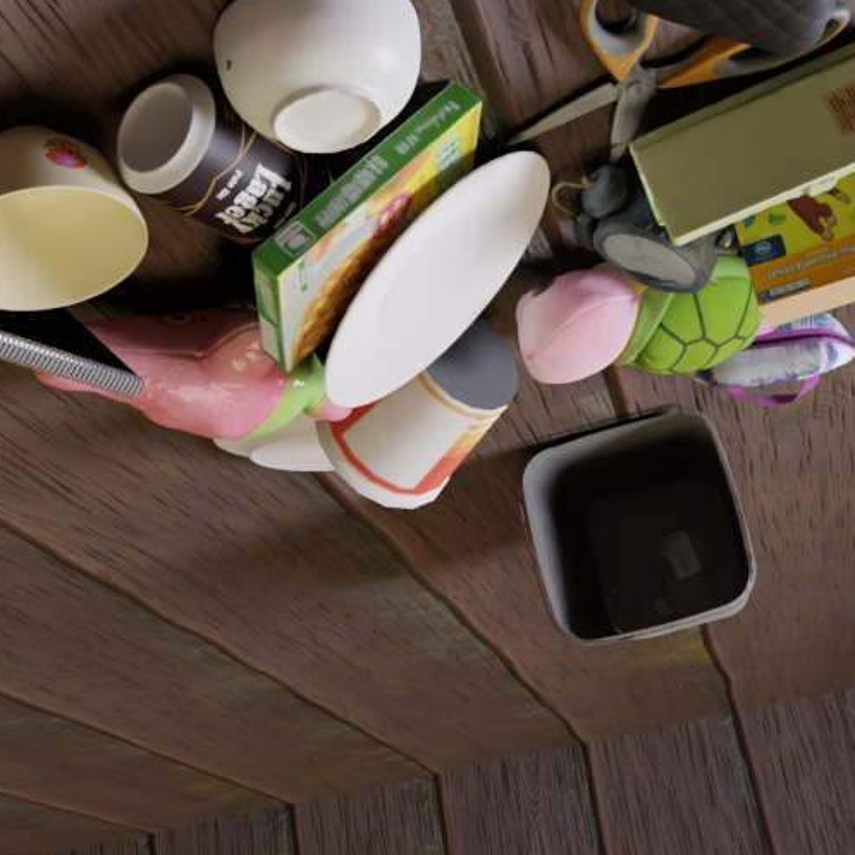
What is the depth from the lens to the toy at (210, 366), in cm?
110.9
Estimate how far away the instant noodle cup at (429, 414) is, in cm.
121.7
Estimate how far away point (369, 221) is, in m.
0.944
